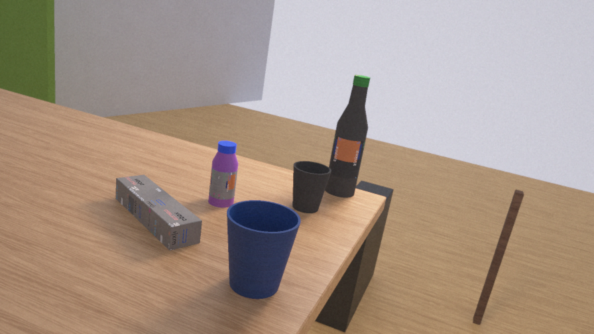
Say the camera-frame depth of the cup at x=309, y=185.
Roughly 78.4 cm from the viewpoint.
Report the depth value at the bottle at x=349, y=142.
Its depth is about 86.7 cm.
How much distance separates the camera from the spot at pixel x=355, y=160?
About 88.2 cm from the camera.
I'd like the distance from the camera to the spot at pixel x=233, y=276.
It's roughly 55.3 cm from the lens.
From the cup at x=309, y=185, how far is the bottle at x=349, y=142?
Around 13.8 cm, point to point.
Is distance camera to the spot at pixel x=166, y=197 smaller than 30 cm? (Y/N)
N
